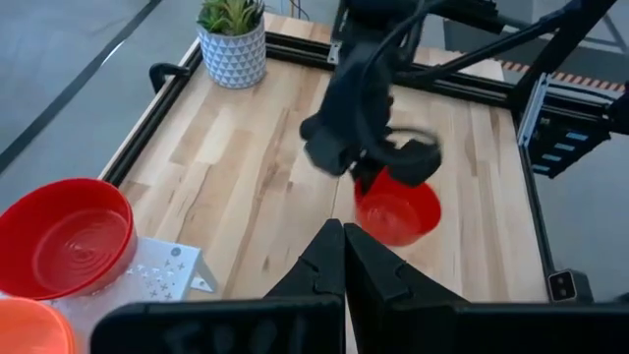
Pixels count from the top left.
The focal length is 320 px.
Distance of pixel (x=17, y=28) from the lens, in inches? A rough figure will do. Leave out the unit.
79
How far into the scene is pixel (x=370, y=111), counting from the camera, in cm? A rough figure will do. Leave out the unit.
29
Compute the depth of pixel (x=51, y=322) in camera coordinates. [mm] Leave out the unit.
263
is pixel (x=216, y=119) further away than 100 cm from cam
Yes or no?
No
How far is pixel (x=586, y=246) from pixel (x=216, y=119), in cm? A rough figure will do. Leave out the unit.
176
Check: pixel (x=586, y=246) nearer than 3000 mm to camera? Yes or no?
Yes
